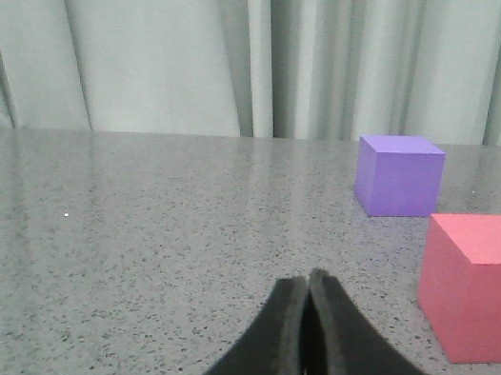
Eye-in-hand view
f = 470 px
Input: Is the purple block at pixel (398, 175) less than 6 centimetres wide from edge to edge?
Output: nope
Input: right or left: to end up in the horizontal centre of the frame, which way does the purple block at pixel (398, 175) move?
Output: left
